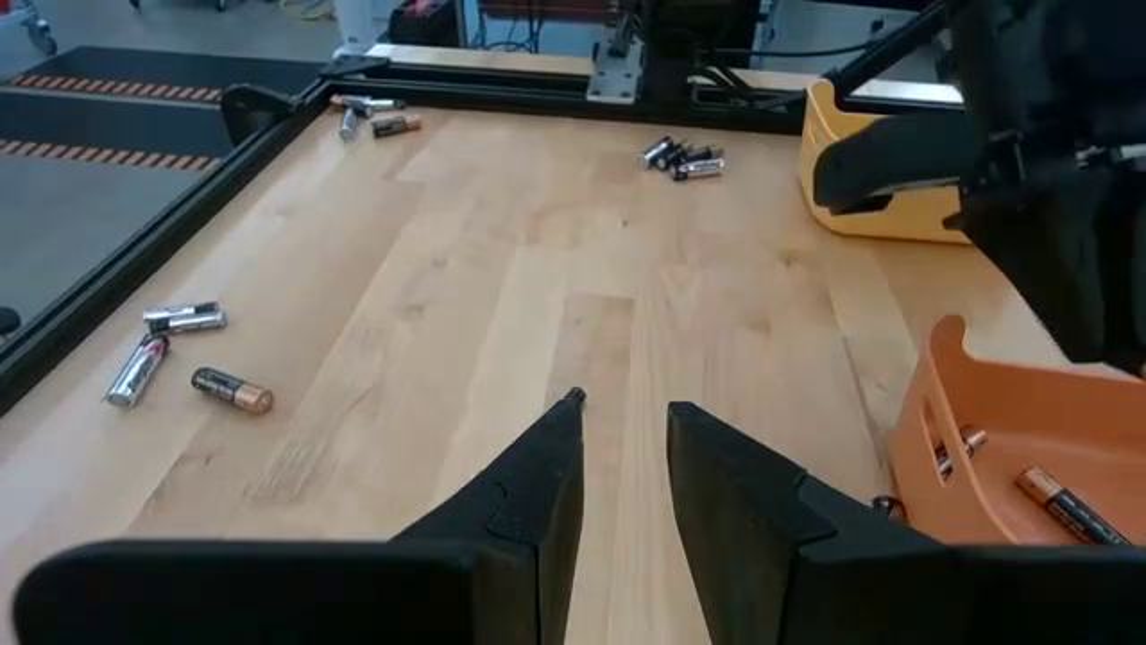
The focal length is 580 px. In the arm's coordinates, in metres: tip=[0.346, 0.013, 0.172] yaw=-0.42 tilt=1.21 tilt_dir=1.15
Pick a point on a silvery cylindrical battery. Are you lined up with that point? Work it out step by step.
Silvery cylindrical battery: pixel (212, 319)
Going straight down, the gripper lands: below the image
Gap right in the image ≈ -0.248 m
Gap up in the image ≈ 0.216 m
Image right, in the arm's axes = (cos(yaw), sin(yaw)) = (cos(-0.42), sin(-0.42)) = (0.913, -0.408)
Image up, in the arm's axes = (-sin(yaw), cos(yaw)) = (0.408, 0.913)
Move = gap right × image right + gap up × image up = -0.248 × (0.913, -0.408) + 0.216 × (0.408, 0.913) = (-0.138, 0.298) m
Target = tip + move = (0.346, 0.013) + (-0.138, 0.298) = (0.208, 0.311) m
Distance to move = √((-0.138)² + 0.298²) = 0.328 m
Lined up (within 0.02 m)? 0.328 ≥ 0.02, so no
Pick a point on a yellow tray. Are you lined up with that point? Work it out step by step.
Yellow tray: pixel (908, 221)
Going straight down, the gripper lands: below the image
Gap right in the image ≈ 0.250 m
Gap up in the image ≈ 0.330 m
Image right, in the arm's axes = (cos(yaw), sin(yaw)) = (cos(-0.42), sin(-0.42)) = (0.913, -0.408)
Image up, in the arm's axes = (-sin(yaw), cos(yaw)) = (0.408, 0.913)
Move = gap right × image right + gap up × image up = 0.250 × (0.913, -0.408) + 0.330 × (0.408, 0.913) = (0.363, 0.199) m
Target = tip + move = (0.346, 0.013) + (0.363, 0.199) = (0.709, 0.212) m
Distance to move = √(0.363² + 0.199²) = 0.414 m
Lined up (within 0.02 m)? 0.414 ≥ 0.02, so no
